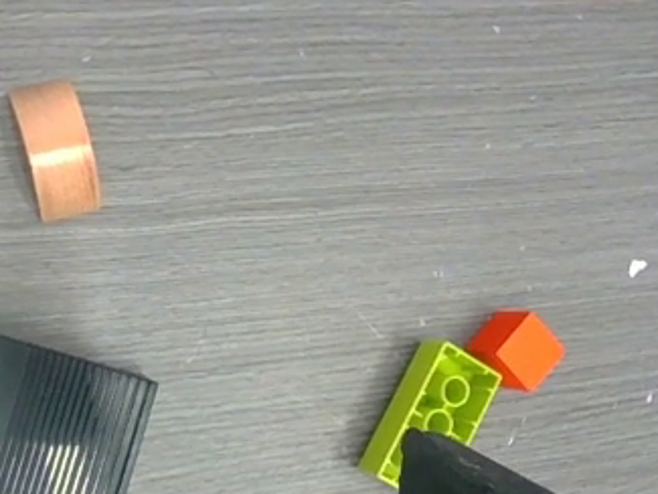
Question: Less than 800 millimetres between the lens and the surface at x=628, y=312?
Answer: Yes

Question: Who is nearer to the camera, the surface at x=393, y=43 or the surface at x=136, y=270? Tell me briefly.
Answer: It's the surface at x=136, y=270.

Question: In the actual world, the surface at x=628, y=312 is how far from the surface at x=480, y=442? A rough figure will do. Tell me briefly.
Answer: 98 millimetres

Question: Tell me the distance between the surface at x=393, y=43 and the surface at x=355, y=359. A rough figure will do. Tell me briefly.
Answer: It's about 139 millimetres.

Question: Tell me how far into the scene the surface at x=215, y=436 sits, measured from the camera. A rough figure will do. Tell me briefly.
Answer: It's about 358 millimetres away.

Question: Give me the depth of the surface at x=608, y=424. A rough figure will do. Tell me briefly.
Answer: Somewhere near 439 millimetres.

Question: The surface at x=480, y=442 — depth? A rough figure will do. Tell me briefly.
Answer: Looks like 410 millimetres.

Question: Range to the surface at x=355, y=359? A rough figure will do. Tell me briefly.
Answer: I'd say 387 millimetres.

